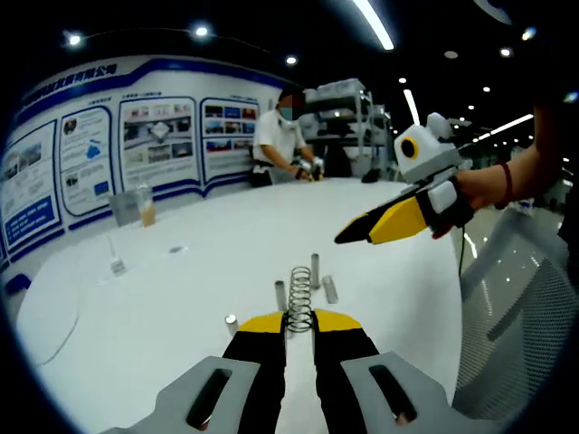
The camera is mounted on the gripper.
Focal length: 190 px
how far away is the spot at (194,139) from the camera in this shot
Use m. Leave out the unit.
1.898

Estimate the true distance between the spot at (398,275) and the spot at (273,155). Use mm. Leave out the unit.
1329

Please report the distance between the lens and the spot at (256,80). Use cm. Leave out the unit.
234.0

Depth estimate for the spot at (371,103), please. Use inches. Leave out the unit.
88.7

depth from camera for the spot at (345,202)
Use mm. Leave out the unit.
813

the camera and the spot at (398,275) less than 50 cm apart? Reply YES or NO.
YES

